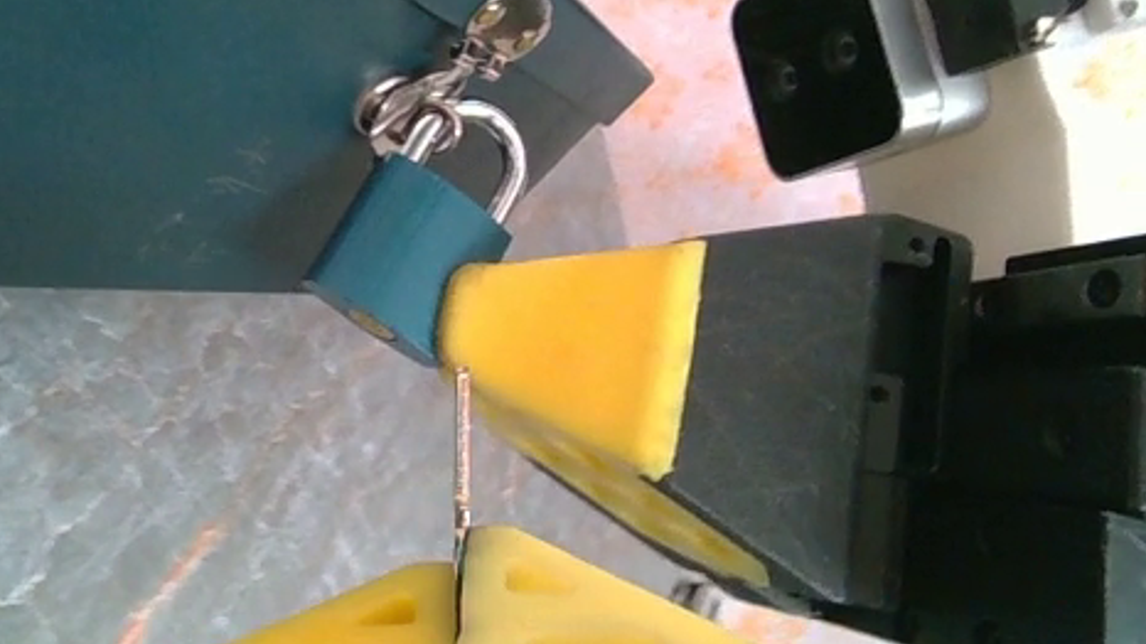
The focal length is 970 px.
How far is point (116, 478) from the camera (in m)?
0.22
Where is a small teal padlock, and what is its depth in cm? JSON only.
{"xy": [411, 227], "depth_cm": 14.7}
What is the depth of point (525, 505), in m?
0.44
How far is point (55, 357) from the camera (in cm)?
21.0
